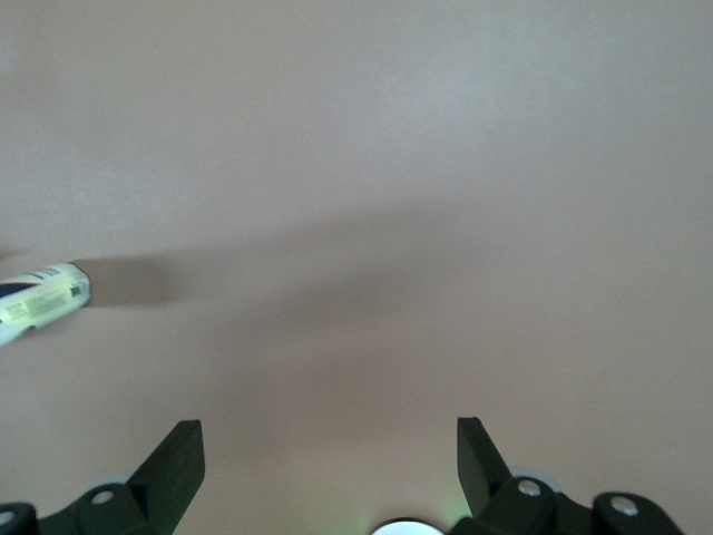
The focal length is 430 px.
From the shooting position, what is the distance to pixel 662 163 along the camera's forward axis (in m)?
0.522

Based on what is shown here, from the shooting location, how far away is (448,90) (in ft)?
1.719

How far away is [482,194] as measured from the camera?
55.2 centimetres

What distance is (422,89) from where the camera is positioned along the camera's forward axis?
526 mm

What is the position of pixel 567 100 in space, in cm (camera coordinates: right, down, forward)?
(25.0, -20.2, 51.4)

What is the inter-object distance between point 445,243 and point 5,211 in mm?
634

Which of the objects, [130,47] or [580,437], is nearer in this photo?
[130,47]

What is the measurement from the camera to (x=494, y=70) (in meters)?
0.513

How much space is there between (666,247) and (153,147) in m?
0.686

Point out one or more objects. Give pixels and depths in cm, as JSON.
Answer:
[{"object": "can", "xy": [44, 297], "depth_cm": 55.4}]

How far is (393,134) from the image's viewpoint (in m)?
0.544

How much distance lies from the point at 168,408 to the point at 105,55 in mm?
517

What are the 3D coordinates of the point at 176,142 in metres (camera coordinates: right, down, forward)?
(-0.244, -0.170, 0.573)

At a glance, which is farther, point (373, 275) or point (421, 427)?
point (421, 427)

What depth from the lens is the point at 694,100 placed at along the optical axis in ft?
1.643

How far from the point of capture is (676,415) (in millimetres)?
605

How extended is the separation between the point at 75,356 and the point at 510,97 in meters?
0.738

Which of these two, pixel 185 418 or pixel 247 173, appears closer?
pixel 247 173
